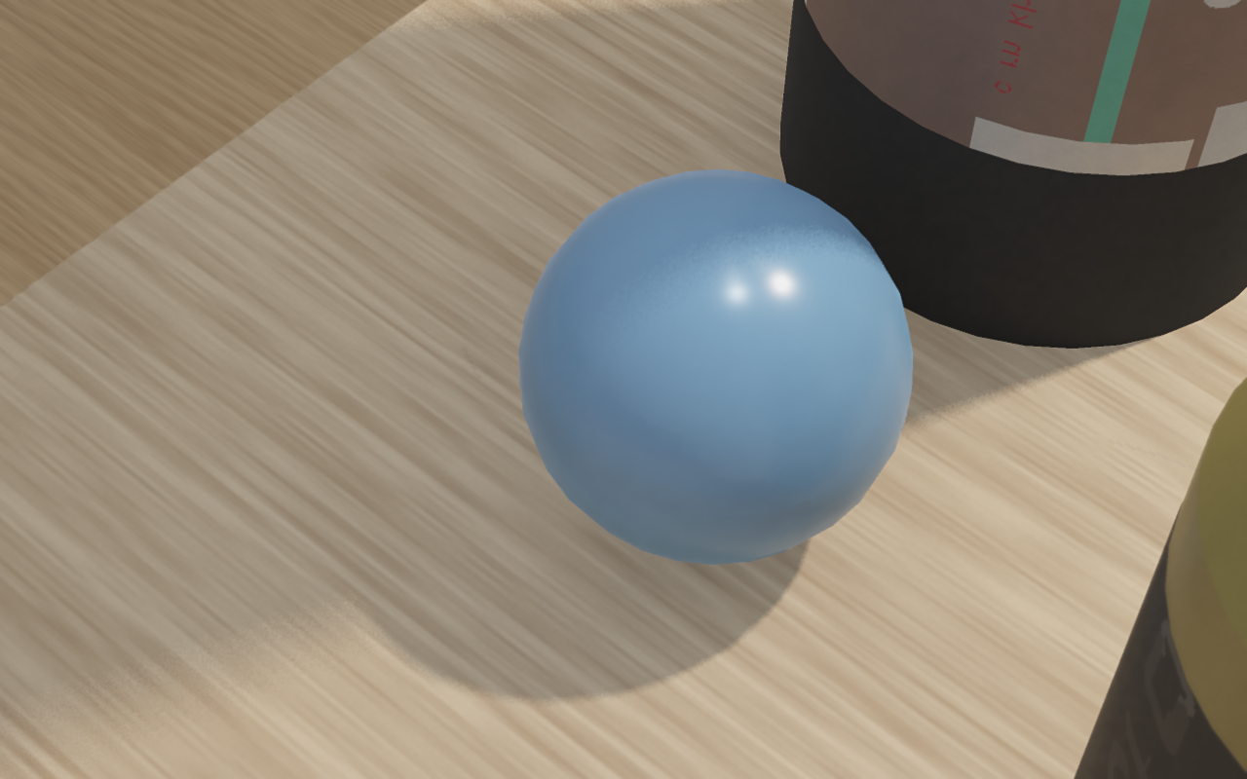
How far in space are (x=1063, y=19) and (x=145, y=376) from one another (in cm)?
15.0

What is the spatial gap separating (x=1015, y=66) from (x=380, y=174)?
4.57 inches

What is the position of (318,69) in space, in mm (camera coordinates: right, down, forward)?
(-208, -218, 1445)

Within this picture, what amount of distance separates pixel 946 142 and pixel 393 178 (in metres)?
0.10

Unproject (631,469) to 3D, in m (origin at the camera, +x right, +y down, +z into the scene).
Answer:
(0.001, 0.011, 0.279)

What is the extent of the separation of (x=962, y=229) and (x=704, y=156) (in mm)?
58

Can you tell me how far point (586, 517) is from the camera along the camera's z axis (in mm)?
318

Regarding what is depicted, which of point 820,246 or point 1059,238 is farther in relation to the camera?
point 1059,238

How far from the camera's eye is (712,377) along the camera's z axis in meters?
0.27

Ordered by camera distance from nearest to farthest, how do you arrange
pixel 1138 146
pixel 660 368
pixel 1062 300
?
1. pixel 660 368
2. pixel 1138 146
3. pixel 1062 300

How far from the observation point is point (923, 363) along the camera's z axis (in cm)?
33.7

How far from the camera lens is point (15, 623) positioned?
11.98 inches

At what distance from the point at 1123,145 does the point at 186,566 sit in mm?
149

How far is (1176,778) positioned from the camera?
214mm

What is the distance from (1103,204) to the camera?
12.32 inches

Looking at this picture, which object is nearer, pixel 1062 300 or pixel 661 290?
pixel 661 290

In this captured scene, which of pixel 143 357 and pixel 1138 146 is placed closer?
pixel 1138 146

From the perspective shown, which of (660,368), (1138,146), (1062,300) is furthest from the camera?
(1062,300)

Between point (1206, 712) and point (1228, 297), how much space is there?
0.506 feet

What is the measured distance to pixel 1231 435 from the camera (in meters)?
0.20

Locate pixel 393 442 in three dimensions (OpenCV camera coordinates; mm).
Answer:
(-35, 8, 326)

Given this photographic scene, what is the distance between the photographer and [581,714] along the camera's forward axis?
297 millimetres

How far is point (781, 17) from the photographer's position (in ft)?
1.27
